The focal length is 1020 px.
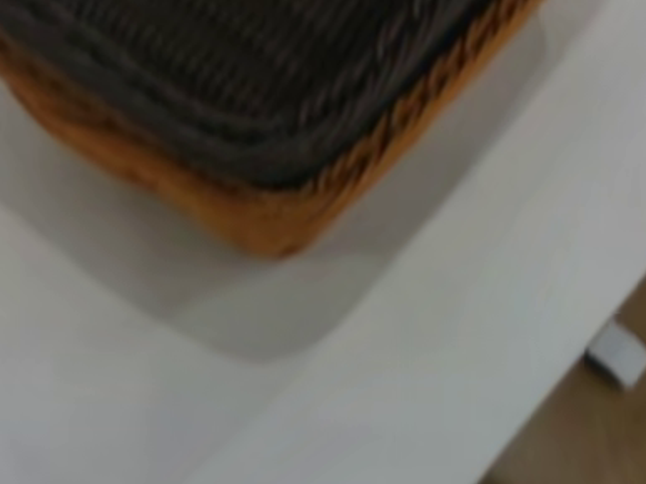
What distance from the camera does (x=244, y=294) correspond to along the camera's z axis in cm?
44.5

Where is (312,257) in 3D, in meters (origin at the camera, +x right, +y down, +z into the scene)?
(-0.004, 0.007, 0.456)

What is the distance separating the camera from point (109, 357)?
42.8cm

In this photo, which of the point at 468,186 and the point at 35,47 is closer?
the point at 35,47

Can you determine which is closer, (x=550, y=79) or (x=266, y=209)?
(x=266, y=209)

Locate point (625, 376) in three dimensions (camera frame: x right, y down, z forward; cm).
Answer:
(35.2, 15.7, 117.2)

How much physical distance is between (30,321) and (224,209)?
0.124m

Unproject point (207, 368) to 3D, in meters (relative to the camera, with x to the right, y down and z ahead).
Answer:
(-0.048, 0.053, 0.427)

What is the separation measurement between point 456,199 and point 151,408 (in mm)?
169

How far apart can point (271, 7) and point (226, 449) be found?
19.3 centimetres

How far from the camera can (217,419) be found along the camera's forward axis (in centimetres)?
41.5

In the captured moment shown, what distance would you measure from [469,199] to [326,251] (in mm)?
74

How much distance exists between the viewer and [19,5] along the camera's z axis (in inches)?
13.48

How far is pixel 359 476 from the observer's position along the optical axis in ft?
1.326

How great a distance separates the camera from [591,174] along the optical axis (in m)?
0.485

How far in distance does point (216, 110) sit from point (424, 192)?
0.570 feet

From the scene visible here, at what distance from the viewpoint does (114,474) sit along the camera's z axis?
40.2 centimetres

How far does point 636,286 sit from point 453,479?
0.128m

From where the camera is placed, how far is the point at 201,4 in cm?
45.6

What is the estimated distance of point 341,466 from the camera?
1.332ft
